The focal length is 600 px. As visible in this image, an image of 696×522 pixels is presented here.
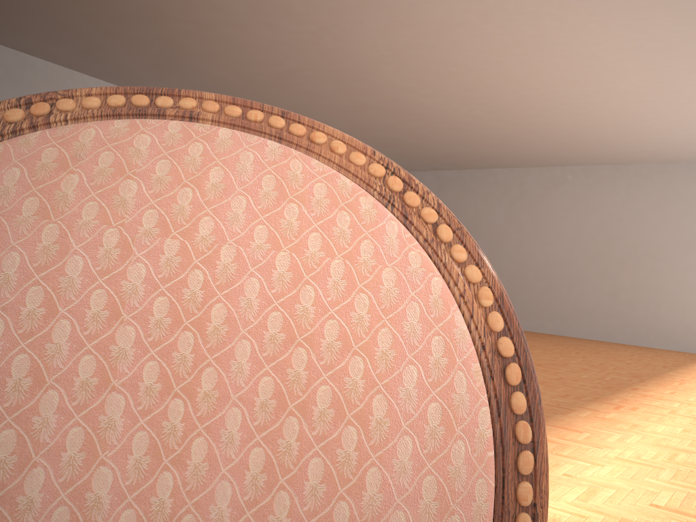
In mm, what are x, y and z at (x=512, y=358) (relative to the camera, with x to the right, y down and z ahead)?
(82, 45, 302)

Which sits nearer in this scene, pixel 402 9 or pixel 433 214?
pixel 433 214

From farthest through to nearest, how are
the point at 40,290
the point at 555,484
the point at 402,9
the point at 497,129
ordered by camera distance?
the point at 497,129 > the point at 402,9 > the point at 555,484 > the point at 40,290

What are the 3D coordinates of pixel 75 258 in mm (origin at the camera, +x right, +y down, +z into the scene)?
(-122, -4, 270)

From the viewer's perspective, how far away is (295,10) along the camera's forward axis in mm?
7281

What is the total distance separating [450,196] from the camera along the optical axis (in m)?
16.1

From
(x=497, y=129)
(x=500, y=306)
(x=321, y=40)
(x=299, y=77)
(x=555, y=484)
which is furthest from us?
(x=497, y=129)

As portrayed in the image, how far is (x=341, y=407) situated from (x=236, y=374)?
0.16 feet

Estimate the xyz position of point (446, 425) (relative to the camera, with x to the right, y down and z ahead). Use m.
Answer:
(0.05, 0.07, 0.28)

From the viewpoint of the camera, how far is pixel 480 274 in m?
0.31

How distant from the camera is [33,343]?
26cm

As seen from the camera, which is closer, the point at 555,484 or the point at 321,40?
the point at 555,484

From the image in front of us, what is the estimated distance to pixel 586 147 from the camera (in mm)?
12415

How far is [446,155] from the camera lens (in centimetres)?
1445

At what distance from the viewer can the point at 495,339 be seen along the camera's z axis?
0.99 ft

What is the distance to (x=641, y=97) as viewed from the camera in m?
9.13

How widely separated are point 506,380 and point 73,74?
38.9 ft

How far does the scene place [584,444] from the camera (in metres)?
3.54

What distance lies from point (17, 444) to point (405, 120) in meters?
11.9

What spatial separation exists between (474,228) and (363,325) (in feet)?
51.5

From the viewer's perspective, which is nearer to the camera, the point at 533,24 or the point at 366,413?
the point at 366,413

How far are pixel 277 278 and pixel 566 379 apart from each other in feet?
21.7

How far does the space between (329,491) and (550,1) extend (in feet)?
23.6
